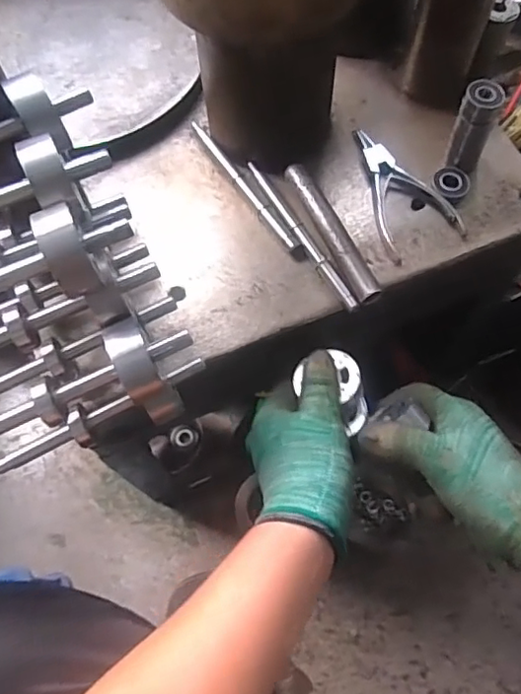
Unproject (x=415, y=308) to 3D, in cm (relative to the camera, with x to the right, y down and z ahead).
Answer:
(20.8, -5.3, 76.5)

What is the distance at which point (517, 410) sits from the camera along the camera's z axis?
2.652 ft

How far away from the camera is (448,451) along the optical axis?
15.28 inches

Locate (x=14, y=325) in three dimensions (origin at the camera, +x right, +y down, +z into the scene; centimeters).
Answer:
(-15.0, -1.4, 36.8)

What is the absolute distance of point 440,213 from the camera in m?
0.494

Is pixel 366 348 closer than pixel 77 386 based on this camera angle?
No

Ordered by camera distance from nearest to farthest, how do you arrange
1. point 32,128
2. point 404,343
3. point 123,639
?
point 32,128
point 123,639
point 404,343

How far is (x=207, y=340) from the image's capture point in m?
0.457

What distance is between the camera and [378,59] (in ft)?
1.843

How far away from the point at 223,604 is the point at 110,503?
53.4 centimetres

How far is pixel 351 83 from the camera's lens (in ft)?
1.795

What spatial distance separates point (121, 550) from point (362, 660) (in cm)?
34.3

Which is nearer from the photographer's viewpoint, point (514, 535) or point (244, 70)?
point (514, 535)

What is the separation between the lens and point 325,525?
0.392 metres

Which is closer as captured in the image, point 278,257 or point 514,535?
point 514,535

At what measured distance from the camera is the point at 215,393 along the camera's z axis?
35.17 inches

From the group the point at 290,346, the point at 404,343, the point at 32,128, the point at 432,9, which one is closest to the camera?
the point at 32,128

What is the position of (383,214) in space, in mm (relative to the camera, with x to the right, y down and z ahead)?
(107, -116, 494)

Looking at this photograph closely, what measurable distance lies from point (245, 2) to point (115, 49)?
259mm

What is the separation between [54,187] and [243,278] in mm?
184

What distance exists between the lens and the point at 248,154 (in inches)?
19.58

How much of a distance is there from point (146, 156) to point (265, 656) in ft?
1.334

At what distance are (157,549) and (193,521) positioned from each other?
59 millimetres
